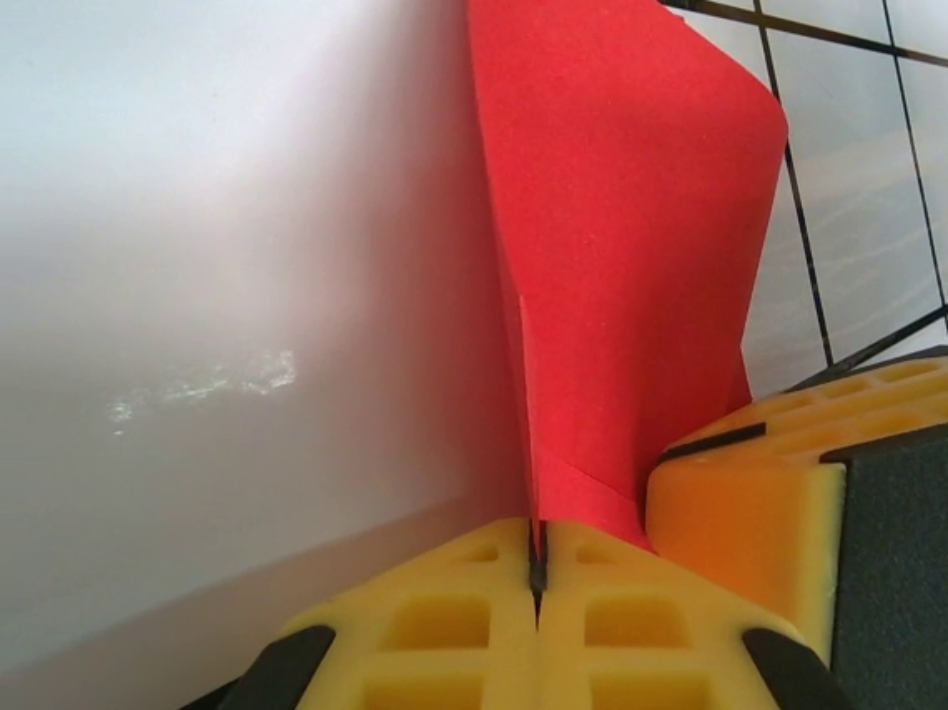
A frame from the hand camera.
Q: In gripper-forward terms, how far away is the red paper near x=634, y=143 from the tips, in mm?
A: 63 mm
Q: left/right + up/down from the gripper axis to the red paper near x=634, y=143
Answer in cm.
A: 2 cm right, 4 cm up
